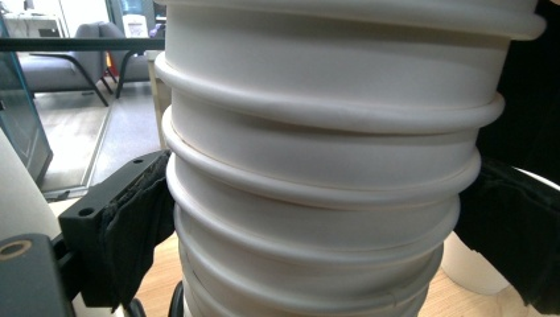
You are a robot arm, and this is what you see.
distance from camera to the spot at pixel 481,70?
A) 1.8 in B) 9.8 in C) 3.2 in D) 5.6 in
A
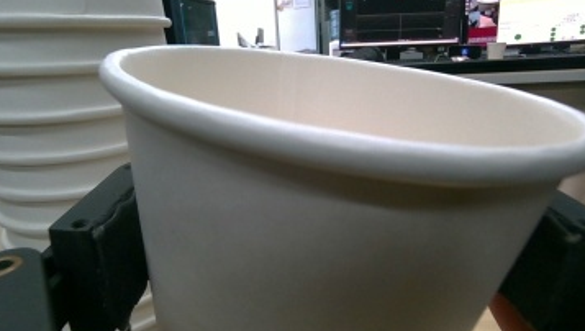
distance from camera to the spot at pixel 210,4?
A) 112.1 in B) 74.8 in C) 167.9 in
B
